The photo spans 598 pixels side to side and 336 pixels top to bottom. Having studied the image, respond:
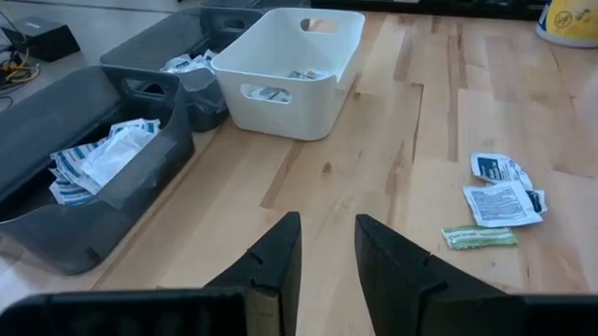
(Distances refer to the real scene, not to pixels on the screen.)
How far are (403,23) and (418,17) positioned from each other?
0.126ft

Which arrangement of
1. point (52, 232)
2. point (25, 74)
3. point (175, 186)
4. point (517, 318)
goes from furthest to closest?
point (25, 74)
point (175, 186)
point (52, 232)
point (517, 318)

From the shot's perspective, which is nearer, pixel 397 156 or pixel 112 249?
pixel 112 249

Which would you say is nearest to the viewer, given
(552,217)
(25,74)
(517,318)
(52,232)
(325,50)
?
(517,318)

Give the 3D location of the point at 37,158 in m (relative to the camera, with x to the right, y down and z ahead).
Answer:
(-0.264, -0.009, 0.321)

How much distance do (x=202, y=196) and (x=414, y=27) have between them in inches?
18.95

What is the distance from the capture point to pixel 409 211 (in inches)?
11.40

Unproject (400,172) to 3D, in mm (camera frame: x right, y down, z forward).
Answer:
(103, 4, 324)

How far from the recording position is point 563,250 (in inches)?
9.92

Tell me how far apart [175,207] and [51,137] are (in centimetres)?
15.4

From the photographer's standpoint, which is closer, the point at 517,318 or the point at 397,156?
the point at 517,318

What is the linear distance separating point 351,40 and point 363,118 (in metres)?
0.128

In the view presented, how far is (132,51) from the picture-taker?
1.321 ft

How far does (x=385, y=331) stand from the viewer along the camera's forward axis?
77 millimetres

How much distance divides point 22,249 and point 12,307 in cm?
33.0

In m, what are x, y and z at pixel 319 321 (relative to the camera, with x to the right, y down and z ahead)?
(0.015, 0.112, 0.231)

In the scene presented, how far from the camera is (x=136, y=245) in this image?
286 mm

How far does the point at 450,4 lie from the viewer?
1.947ft

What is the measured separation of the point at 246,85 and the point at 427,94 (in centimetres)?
23.7

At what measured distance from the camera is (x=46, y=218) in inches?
8.42

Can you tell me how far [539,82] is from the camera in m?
0.422

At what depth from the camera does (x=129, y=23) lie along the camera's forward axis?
8.405 feet

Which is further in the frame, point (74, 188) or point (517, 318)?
point (74, 188)
